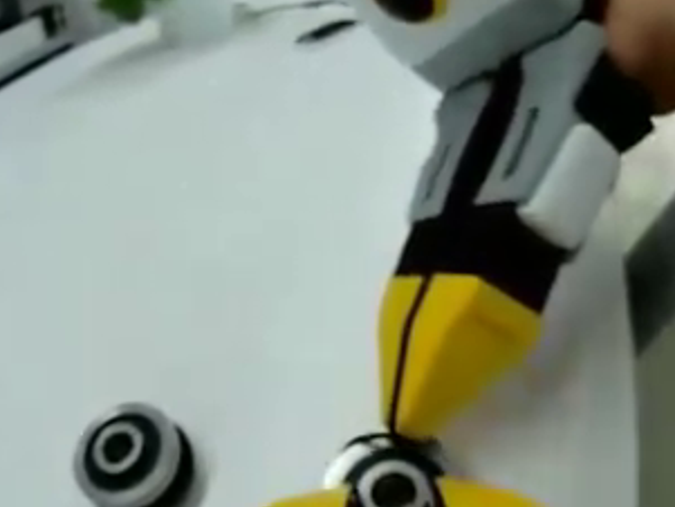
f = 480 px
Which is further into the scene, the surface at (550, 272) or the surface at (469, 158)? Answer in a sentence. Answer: In this photo, of the surface at (550, 272) and the surface at (469, 158), the more distant one is the surface at (469, 158).
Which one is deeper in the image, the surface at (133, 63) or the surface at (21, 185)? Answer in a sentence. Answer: Depth comparison of the surface at (21, 185) and the surface at (133, 63): the farther is the surface at (133, 63).
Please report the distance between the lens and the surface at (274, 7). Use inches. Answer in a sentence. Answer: The estimated depth of the surface at (274, 7) from the camera is 34.8 inches.
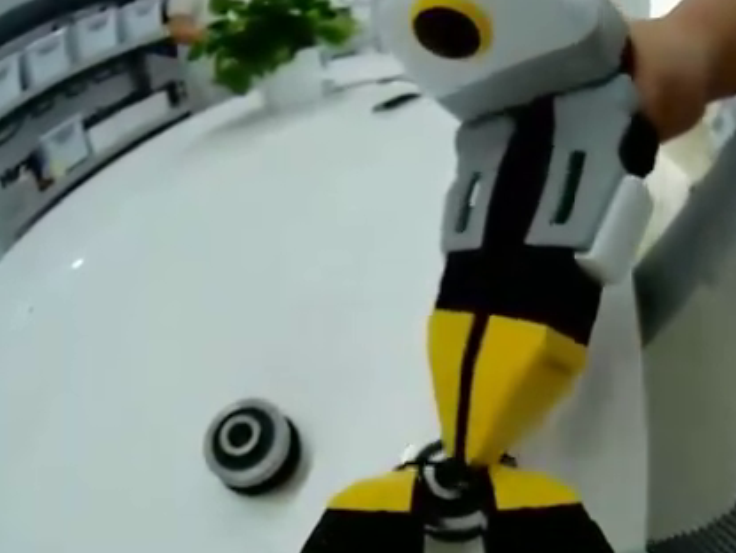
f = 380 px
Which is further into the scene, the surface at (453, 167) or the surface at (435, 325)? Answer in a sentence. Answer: In this photo, of the surface at (453, 167) and the surface at (435, 325), the more distant one is the surface at (453, 167).
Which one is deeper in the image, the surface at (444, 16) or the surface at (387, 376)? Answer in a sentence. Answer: Depth comparison of the surface at (387, 376) and the surface at (444, 16): the farther is the surface at (387, 376).
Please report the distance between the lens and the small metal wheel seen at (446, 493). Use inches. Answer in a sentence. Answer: The estimated depth of the small metal wheel seen at (446, 493) from the camera is 4.4 inches.
